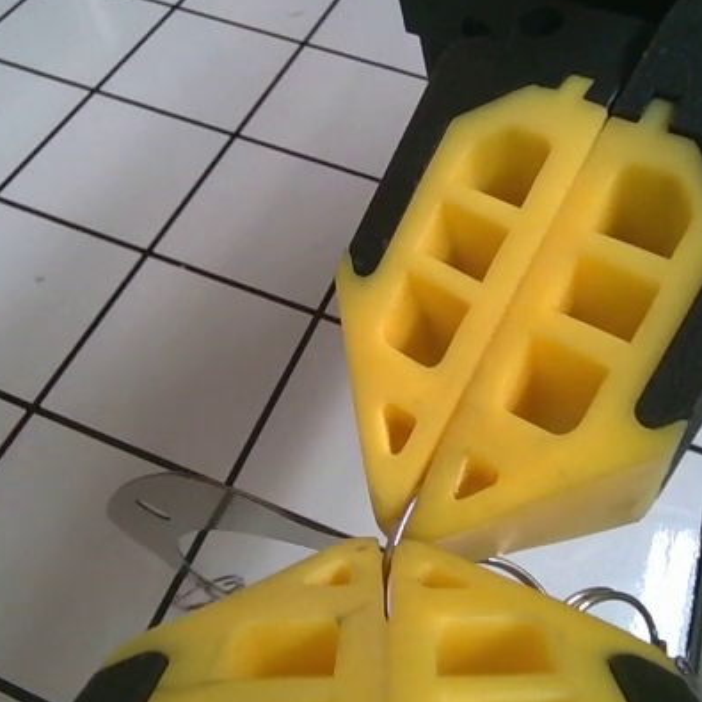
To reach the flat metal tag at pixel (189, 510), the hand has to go left.
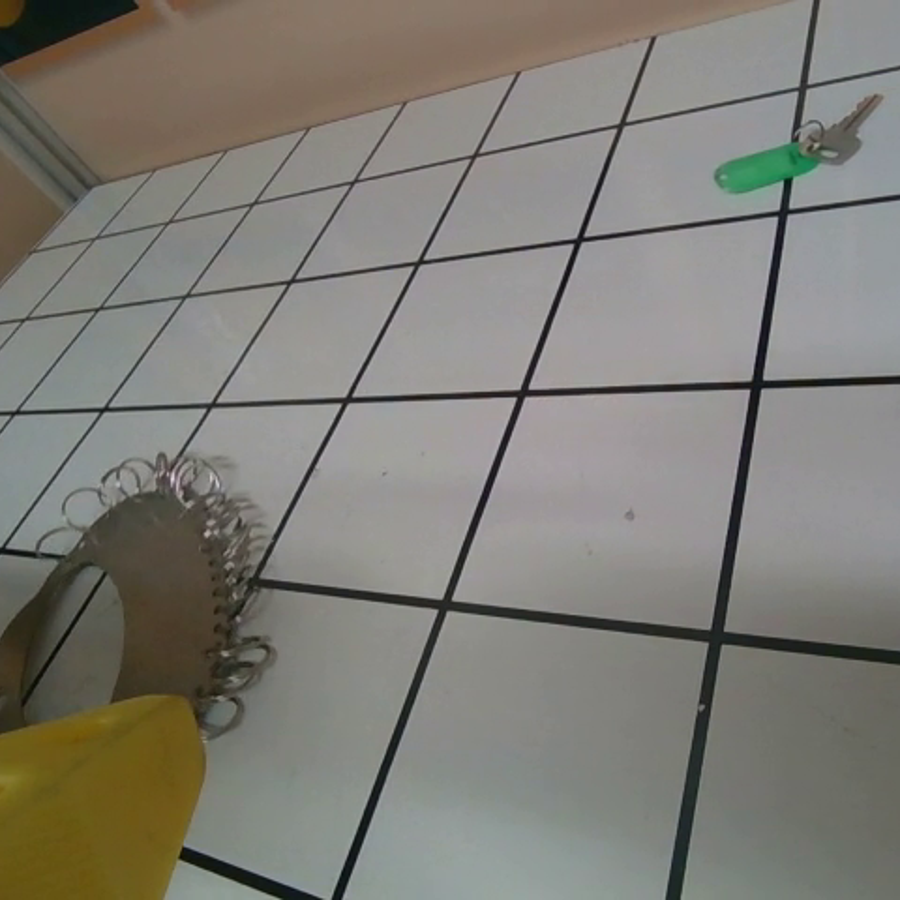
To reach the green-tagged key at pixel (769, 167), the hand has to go right.
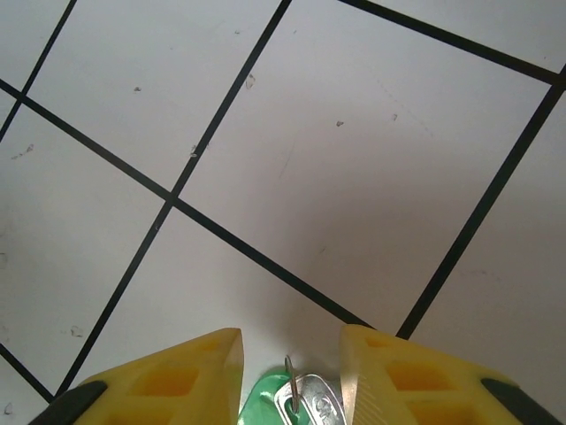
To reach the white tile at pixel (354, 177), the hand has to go right.
